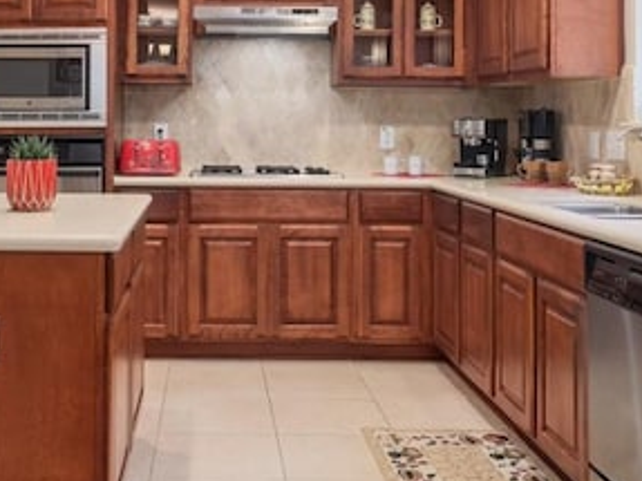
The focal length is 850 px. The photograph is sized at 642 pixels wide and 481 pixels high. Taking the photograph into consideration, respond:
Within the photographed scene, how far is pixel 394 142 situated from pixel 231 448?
232cm

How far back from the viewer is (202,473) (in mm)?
2929

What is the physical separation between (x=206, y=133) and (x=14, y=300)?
2924 mm

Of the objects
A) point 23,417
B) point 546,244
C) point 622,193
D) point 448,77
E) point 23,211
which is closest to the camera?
point 23,417

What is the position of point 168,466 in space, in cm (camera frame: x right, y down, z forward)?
(-53, 77, 296)

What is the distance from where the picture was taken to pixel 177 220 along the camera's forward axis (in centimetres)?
420

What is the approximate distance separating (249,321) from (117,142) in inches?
47.4

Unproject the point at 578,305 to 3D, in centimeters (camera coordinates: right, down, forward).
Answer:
(74, 18, 269)

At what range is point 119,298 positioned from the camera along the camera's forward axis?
2232 millimetres

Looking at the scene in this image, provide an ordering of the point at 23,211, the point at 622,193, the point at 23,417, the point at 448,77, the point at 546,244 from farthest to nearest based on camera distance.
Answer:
the point at 448,77
the point at 622,193
the point at 546,244
the point at 23,211
the point at 23,417

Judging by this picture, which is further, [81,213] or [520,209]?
[520,209]

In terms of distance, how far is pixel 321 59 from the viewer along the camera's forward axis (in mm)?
4852

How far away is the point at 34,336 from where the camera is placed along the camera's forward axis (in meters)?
2.00

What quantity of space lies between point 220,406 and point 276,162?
1.69 meters

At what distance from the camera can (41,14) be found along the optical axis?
4.04 metres

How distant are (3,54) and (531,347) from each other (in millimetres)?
2744

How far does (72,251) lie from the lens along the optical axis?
1978 millimetres

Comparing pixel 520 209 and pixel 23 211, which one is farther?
pixel 520 209

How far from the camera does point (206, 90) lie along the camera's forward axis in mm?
4787

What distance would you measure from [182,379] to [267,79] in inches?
71.0

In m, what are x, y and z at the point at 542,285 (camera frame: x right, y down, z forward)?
(0.71, 0.14, 2.98)

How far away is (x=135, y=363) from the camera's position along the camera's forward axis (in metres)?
2.85

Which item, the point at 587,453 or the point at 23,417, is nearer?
the point at 23,417
